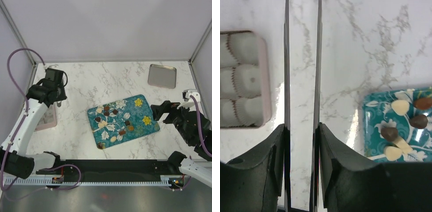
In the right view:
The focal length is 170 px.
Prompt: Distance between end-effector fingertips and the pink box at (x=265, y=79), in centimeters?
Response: 20.4

